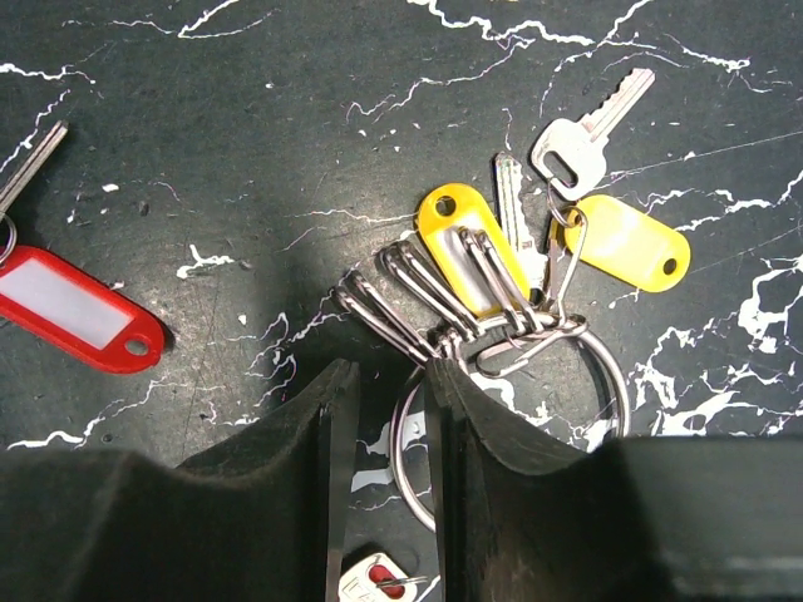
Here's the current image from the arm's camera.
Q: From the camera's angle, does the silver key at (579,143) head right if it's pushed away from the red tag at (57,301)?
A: Yes.
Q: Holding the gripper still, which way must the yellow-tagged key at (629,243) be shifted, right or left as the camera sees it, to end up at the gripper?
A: Left.
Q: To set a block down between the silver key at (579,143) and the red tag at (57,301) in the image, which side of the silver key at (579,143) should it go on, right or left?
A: Left.
